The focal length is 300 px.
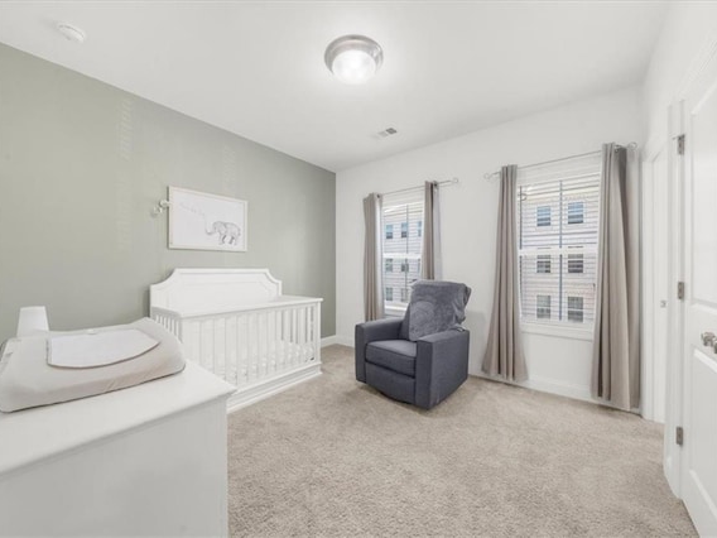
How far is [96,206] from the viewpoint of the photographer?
7.68 feet

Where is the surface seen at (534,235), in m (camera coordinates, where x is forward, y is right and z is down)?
(2.84, 1.63, -0.31)

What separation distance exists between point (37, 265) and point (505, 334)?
371 centimetres

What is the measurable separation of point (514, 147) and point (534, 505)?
277 cm

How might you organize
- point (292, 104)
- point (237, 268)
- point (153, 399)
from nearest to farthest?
point (153, 399), point (292, 104), point (237, 268)

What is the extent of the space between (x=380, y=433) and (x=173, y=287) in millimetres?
2167

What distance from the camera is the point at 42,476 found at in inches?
21.9

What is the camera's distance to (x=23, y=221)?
204cm

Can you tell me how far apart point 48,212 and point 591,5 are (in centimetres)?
364

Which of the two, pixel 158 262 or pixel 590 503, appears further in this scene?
pixel 158 262

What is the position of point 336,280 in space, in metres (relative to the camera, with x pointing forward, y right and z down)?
(4.47, -0.33, 0.18)

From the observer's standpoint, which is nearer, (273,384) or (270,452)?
(270,452)

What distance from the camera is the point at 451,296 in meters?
2.87

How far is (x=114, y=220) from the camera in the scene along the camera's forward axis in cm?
243

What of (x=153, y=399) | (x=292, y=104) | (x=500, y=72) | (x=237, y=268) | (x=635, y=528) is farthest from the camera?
(x=237, y=268)

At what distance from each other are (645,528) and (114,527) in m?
1.97

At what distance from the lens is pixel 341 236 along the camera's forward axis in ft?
14.4

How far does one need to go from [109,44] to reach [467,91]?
2.53 meters

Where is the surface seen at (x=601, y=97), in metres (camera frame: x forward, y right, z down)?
(2.48, 1.96, -1.38)

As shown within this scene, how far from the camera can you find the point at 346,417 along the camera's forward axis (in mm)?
2251

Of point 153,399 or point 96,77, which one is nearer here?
point 153,399

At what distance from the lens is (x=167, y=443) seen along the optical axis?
704mm

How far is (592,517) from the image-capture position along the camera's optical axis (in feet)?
4.53
